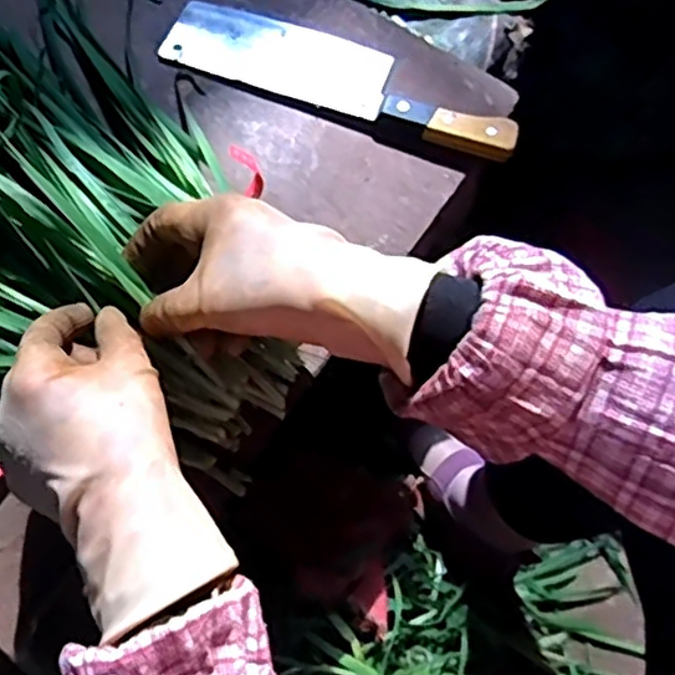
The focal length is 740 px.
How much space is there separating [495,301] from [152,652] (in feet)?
0.655

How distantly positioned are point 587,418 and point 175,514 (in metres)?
0.179

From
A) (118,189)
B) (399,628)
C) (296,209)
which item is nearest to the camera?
(118,189)

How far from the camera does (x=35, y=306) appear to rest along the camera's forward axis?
0.404 m

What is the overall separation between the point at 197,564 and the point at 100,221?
0.733ft

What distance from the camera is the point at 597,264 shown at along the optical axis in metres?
1.067

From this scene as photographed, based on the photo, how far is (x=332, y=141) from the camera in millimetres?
547

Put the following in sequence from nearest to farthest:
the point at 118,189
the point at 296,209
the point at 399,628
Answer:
1. the point at 118,189
2. the point at 296,209
3. the point at 399,628

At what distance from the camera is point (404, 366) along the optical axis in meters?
0.349

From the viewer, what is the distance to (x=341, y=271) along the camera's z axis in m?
0.350

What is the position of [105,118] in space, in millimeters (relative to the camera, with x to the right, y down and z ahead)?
(-169, -161, 507)

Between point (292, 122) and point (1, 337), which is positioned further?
point (292, 122)

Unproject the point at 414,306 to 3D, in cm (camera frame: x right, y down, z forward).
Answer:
(3.0, -1.5, 33.5)

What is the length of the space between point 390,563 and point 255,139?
42.5 centimetres

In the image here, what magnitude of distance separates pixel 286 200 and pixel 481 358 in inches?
9.42

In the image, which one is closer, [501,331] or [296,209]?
[501,331]

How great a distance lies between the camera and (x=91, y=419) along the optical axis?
32.8cm

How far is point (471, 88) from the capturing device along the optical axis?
586 millimetres

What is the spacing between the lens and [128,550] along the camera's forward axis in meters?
0.312

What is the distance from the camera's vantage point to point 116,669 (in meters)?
0.274

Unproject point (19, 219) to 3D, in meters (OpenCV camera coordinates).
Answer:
(-0.181, -0.068, 0.390)

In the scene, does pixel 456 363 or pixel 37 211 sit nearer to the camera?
pixel 456 363

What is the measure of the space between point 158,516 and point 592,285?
215 millimetres
